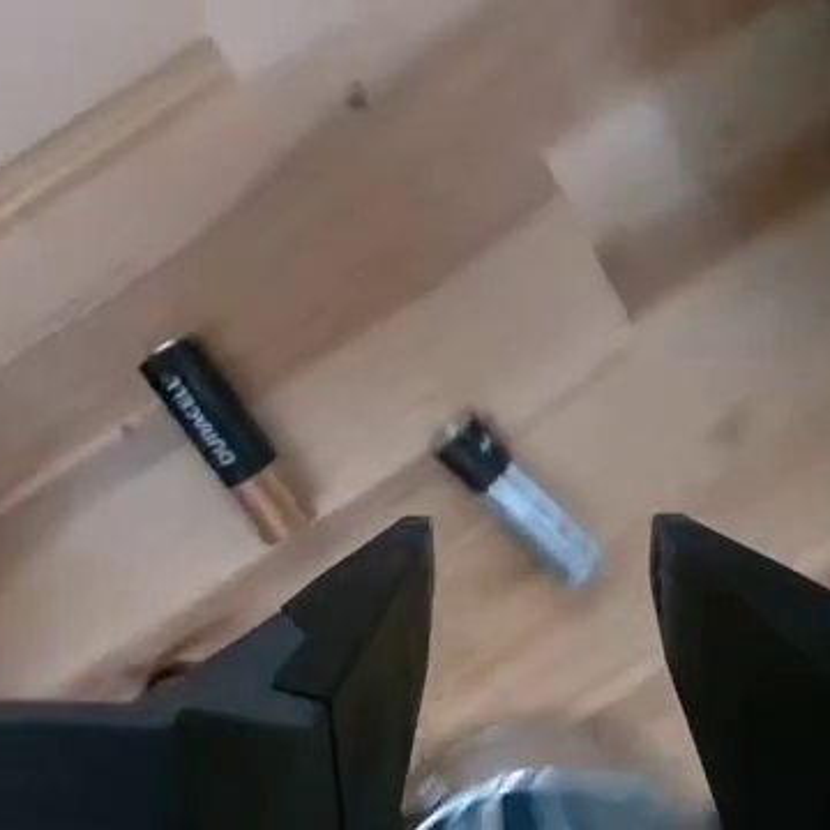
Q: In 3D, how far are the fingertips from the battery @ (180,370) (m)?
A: Approx. 0.098 m
